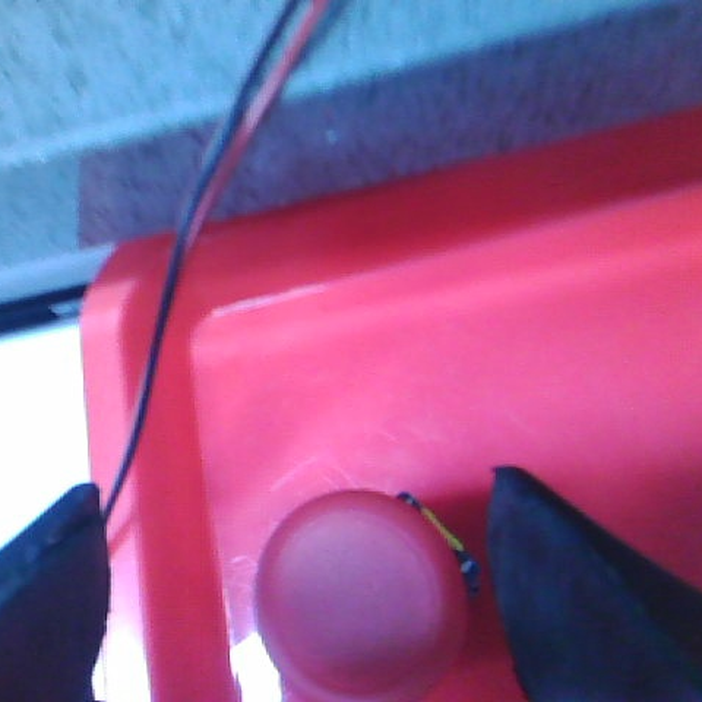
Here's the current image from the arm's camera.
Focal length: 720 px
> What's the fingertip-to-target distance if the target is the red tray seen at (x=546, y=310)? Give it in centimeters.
It measures 12.8 cm.
